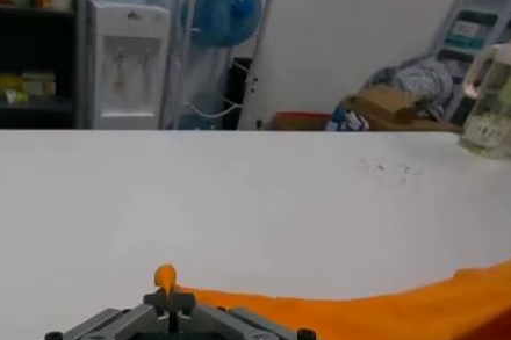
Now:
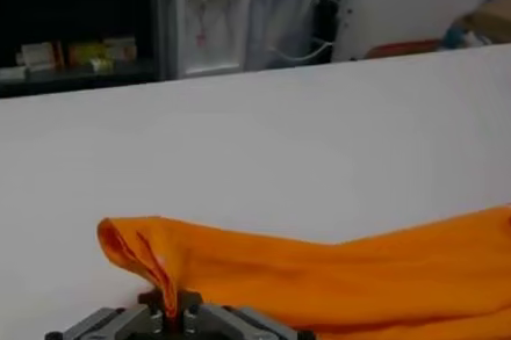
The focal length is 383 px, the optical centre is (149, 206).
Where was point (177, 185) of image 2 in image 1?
[18, 247]
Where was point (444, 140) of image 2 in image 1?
[290, 218]
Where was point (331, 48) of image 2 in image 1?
[239, 109]
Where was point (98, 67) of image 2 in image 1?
[12, 100]
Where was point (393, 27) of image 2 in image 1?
[294, 97]
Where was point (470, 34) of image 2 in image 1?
[352, 113]
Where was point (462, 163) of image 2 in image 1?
[300, 242]
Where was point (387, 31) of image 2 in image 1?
[289, 101]
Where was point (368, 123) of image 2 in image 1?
[229, 194]
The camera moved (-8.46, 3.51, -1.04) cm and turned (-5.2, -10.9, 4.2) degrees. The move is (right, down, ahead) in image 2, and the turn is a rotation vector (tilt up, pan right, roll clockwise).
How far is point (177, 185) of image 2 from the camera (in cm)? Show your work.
In image 1: (18, 247)
Lens distortion: small
Corrected for the turn = (18, 247) rotated by (5.2, 10.9, -4.2) degrees = (98, 217)
Parallax in x = 98 - 177 = -79 px
Pixels from centre = 98 - 149 = -51 px
Depth = (focal length * move right - pixels from centre * move ahead) / parallax = (383 * (-8.46) - (-51) * (-1.04)) / (-79) = (-3240.18 - 53.04) / (-79) = -3293.22 / (-79) = 41.7 cm
